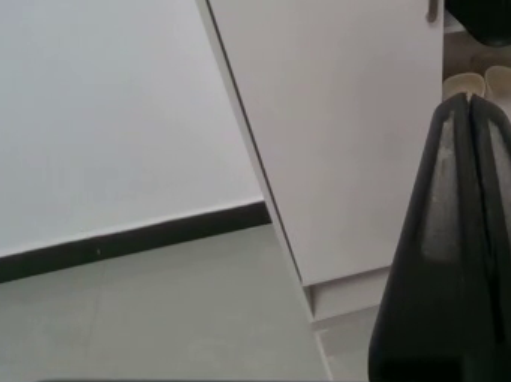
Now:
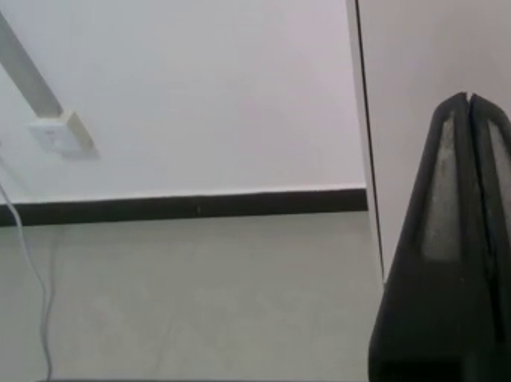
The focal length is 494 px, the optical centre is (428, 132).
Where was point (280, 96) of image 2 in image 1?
[168, 119]
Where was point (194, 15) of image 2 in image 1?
[53, 46]
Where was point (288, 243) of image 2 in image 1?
[203, 269]
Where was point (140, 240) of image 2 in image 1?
[35, 296]
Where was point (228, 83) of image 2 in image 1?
[107, 112]
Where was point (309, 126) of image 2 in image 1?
[205, 145]
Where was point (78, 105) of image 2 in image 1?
out of view
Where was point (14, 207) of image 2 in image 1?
out of view
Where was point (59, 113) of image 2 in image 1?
out of view
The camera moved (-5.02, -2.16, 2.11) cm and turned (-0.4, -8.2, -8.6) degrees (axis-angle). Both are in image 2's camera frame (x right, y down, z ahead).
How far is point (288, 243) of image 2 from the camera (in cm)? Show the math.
Match in image 1: (203, 269)
Lens distortion: small
Corrected for the turn = (203, 269) rotated by (0.4, 8.2, 8.6) degrees = (267, 230)
Shift in x = 267 - 288 = -21 px
Pixels from centre = 267 - 428 = -161 px
Depth = (focal length * move right - pixels from centre * move ahead) / shift = (494 * (-5.02) - (-161) * 2.11) / (-21) = (-2479.88 - (-339.71)) / (-21) = -2140.17 / (-21) = 101.9 cm
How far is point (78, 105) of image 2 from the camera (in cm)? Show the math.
Match in image 1: out of view, so can't triangulate
Depth ~ 83.9 cm
